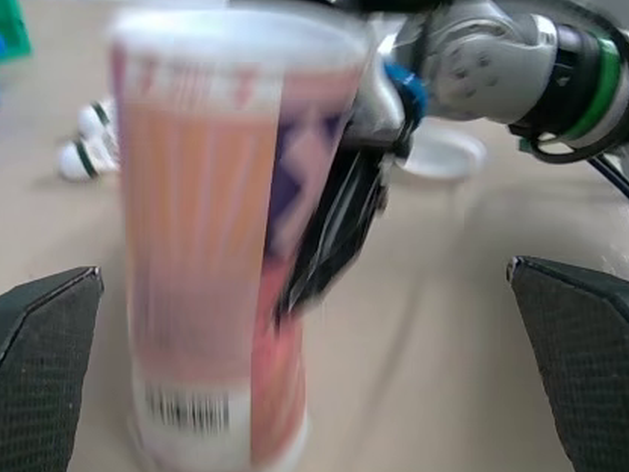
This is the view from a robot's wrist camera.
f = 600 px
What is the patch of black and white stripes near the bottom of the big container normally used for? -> Scanning to identify the product
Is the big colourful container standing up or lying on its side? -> Standing upright
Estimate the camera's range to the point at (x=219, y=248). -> Close to 0.151 meters.
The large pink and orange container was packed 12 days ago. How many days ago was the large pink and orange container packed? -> It was packed 12 days ago.
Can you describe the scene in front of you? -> A large, blurry cylindrical container with pink, orange and white colouring is close to me on a pale surface. Behind it are another robot arm with a black gripper and a green ring, and a round white dish-like object. Small white objects with dark bands lie to the left, and my own dark jaws show at both sides.
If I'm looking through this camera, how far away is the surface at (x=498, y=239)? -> Roughly 0.363 meters.
